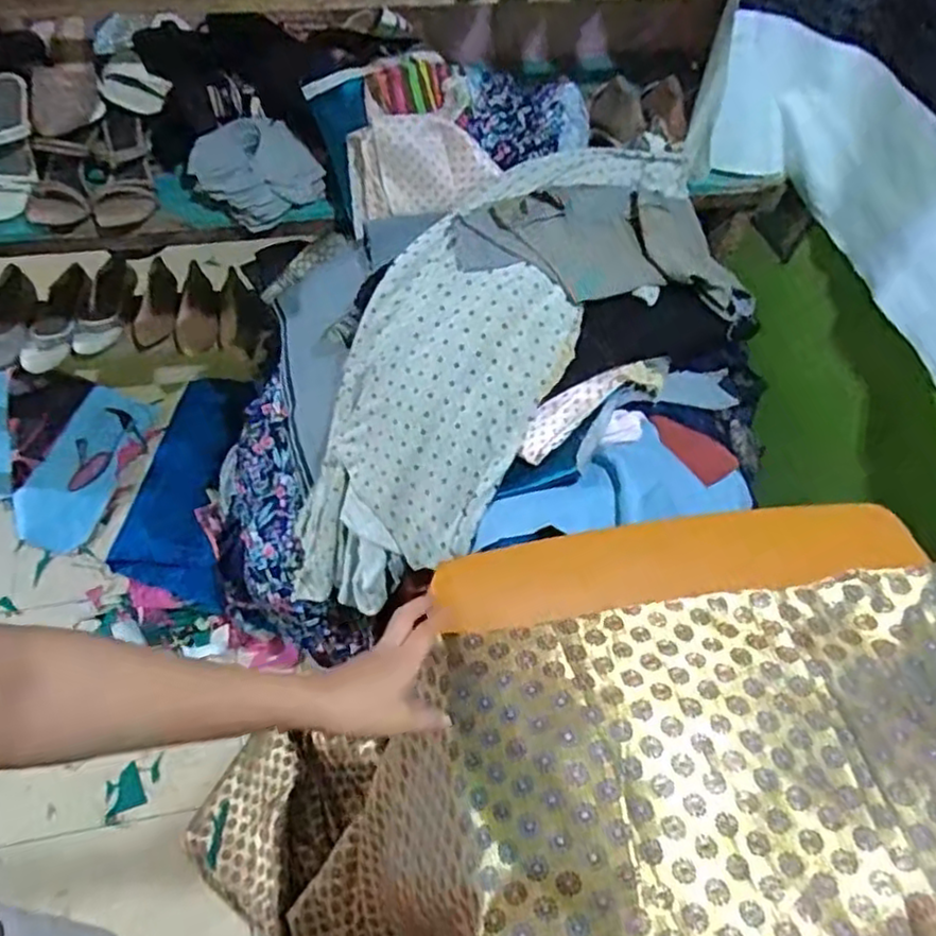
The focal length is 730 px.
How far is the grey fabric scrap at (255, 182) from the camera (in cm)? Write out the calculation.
Opposite edges: (194, 191), (294, 133)
Physical span: about 16.9 cm
Span in pixels = sqrt((294 - 194)^2 + (191 - 133)^2) = 116 px
Depth = focal length * physical span / span in pixels = 730 * 16.9 / 116 = 106.4 cm
